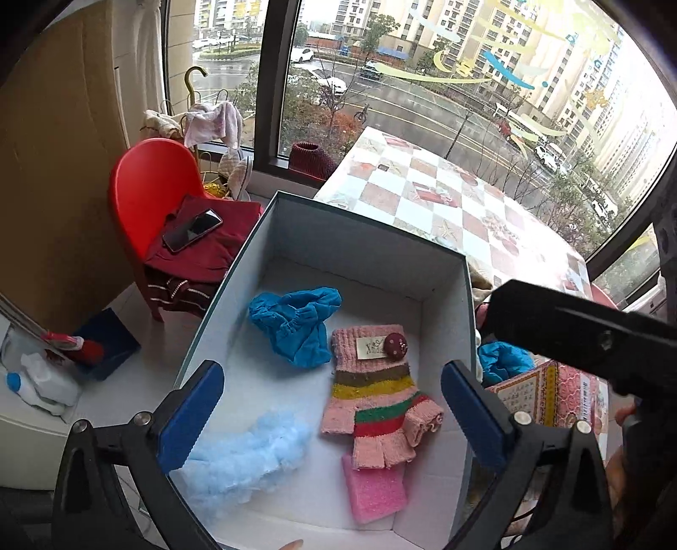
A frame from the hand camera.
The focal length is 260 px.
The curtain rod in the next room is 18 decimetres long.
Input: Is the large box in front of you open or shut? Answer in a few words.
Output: It is open.
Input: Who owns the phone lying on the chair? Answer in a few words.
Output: I can't tell from the photo.
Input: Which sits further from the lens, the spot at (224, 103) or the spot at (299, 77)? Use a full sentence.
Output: Depth comparison of the spot at (299, 77) and the spot at (224, 103): the farther is the spot at (299, 77).
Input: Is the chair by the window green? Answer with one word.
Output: No
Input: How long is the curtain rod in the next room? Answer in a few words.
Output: 18 decimetres
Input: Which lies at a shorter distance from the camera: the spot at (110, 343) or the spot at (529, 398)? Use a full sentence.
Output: Looking at the spot at (110, 343) and the spot at (529, 398), the camera sits closer to the spot at (529, 398).
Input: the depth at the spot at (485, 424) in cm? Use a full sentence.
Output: The spot at (485, 424) has a depth from the camera of 6.9 centimeters.
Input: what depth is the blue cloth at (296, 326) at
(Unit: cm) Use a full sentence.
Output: Along the camera's viewing axis, the blue cloth at (296, 326) is 21.9 centimeters out.
